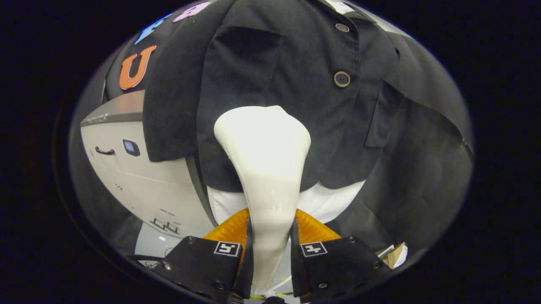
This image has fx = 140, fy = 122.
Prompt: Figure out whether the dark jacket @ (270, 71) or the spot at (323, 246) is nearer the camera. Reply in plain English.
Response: Checking the spot at (323, 246) against the dark jacket @ (270, 71), the one with less depth is the spot at (323, 246).

